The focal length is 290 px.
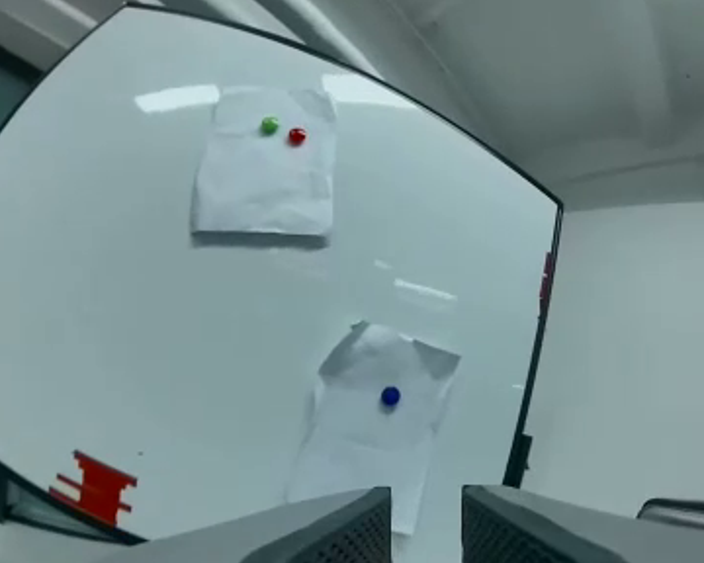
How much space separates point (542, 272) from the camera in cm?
55.1

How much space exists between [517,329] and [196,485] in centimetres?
59.0

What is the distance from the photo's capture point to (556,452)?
2.980 feet

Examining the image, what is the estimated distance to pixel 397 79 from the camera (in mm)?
1682

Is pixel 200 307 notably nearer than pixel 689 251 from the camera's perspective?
Yes

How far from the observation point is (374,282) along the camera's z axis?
46.7 centimetres

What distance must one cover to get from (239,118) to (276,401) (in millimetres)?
465

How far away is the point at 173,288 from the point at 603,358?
1.483 metres

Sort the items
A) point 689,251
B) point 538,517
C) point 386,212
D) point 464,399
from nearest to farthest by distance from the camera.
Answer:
point 538,517, point 464,399, point 386,212, point 689,251

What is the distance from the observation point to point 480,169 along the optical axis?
58.6 centimetres

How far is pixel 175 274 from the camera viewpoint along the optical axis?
16.32 inches

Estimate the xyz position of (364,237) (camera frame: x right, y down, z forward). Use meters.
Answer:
(0.019, -0.071, 0.486)

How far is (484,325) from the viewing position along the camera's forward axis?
0.485 meters

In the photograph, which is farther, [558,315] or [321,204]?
[558,315]

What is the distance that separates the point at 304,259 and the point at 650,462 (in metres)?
1.320

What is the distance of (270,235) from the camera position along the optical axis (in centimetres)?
45.7

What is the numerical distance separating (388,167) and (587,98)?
207.4 cm

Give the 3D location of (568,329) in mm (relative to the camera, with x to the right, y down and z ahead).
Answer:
(1052, 203, 1184)

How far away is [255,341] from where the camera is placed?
16.10 inches

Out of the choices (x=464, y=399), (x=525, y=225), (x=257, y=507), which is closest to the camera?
(x=257, y=507)

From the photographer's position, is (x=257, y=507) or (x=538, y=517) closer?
(x=538, y=517)

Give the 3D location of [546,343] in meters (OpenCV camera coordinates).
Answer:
(0.964, 0.284, 1.238)

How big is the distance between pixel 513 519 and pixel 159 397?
0.440 m
